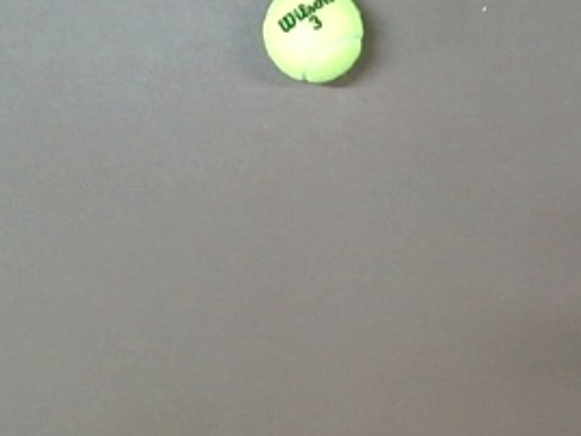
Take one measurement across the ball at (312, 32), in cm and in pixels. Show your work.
Actual size ≈ 6.7 cm
Edges: (264, 32), (363, 32)
Size in the image = 363 - 264 = 99 px
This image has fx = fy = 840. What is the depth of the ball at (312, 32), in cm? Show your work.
Depth = focal length × actual size / size in the image = 840 × 6.7 / 99 = 56.8 cm
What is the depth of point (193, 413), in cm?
67.4
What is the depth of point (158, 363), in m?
0.667
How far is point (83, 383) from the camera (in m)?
0.672
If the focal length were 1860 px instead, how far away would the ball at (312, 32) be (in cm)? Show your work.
Depth = focal length × actual size / size in the image = 1860 × 6.7 / 99 = 125.9 cm
